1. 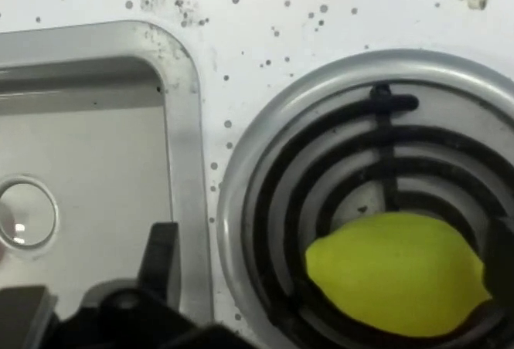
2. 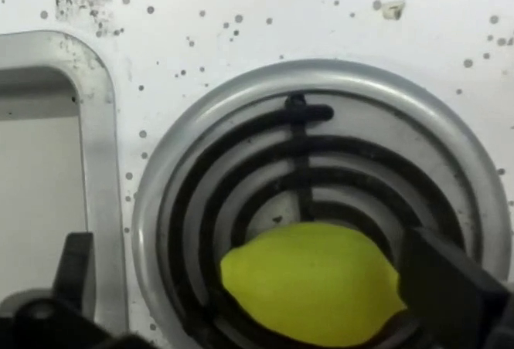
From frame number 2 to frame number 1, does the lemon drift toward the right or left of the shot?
right

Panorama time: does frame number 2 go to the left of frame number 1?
no

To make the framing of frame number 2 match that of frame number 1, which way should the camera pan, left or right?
left

